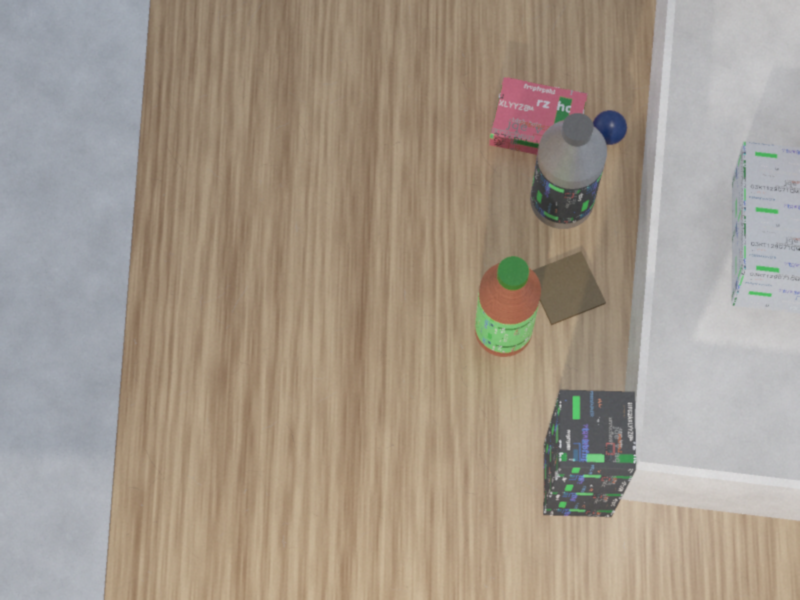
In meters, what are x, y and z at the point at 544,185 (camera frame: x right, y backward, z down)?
(0.147, -1.712, -0.116)

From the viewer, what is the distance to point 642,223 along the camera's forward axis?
174.5 centimetres

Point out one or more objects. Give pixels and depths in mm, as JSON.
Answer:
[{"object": "ball", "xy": [611, 126], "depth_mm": 1790}, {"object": "box", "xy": [589, 453], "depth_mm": 1506}]

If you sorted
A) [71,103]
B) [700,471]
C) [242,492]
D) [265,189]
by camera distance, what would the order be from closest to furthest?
[700,471] → [242,492] → [265,189] → [71,103]

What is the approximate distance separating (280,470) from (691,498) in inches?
16.13

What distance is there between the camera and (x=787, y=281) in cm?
166.3

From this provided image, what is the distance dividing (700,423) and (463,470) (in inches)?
9.69

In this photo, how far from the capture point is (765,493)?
1.600m

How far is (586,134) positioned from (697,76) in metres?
0.274

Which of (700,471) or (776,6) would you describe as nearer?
(700,471)

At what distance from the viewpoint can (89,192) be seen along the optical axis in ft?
8.977

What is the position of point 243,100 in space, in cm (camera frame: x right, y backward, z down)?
(-17.1, -184.3, -21.8)

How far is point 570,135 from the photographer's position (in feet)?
5.352

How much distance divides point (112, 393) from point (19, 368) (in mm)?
153

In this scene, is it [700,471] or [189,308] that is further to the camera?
[189,308]

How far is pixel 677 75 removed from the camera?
1.848 meters

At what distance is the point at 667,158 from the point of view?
1814mm

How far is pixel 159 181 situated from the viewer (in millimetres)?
1810
